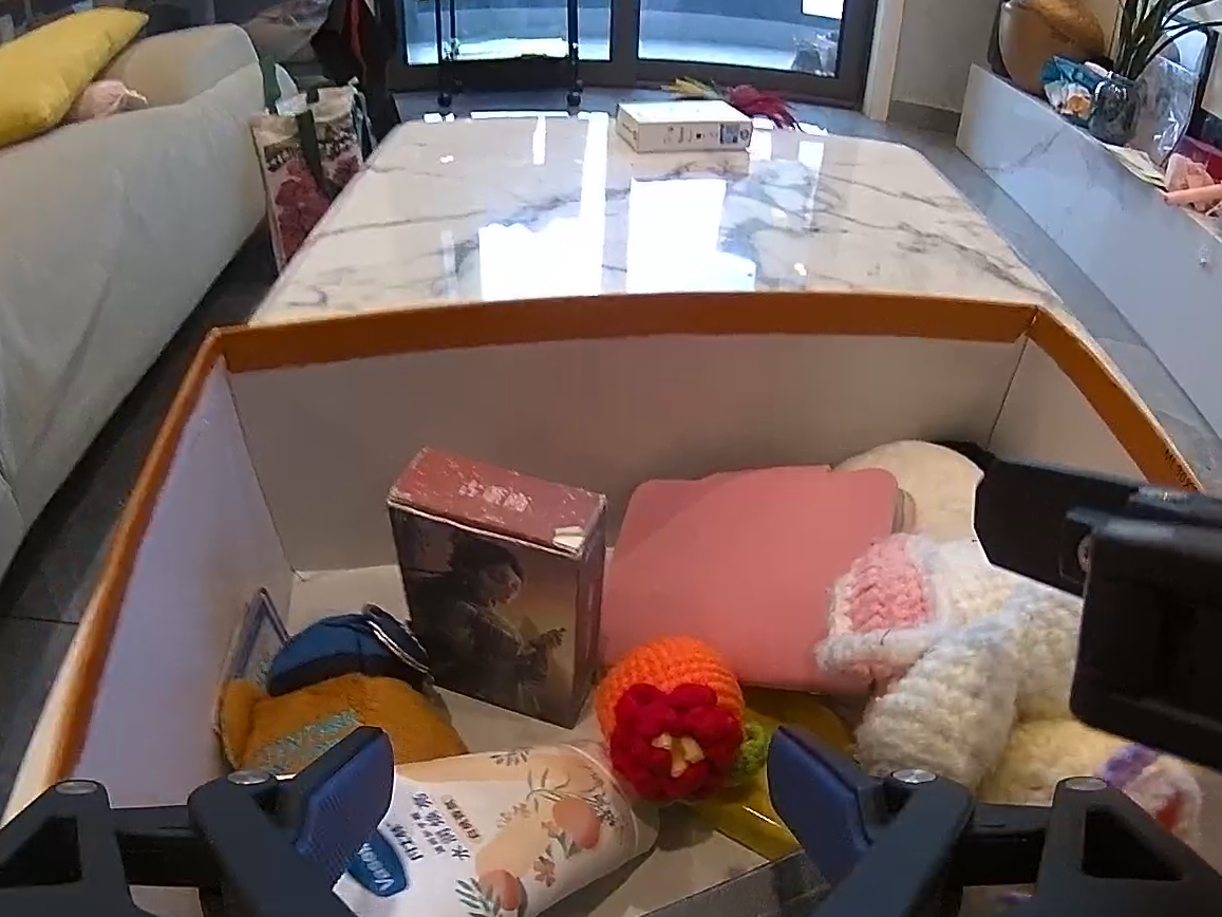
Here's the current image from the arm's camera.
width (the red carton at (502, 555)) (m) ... 0.058
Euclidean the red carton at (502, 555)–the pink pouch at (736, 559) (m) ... 0.078
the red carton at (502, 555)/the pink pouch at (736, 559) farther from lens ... pink pouch
